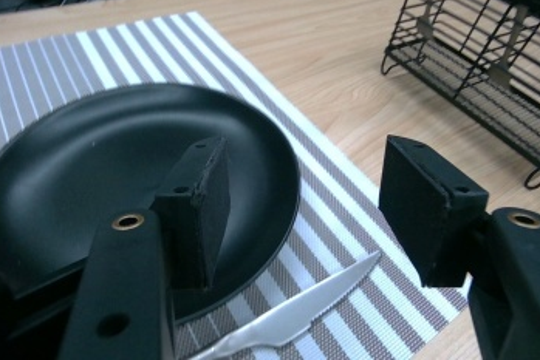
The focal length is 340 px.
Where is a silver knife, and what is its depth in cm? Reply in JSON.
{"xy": [299, 312], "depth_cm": 20.4}
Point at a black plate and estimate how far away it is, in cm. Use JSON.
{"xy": [99, 181], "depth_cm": 25.1}
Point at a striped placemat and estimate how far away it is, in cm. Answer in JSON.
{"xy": [330, 213], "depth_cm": 25.6}
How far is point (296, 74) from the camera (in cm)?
37.4
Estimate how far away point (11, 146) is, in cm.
23.9
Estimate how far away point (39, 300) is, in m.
0.07
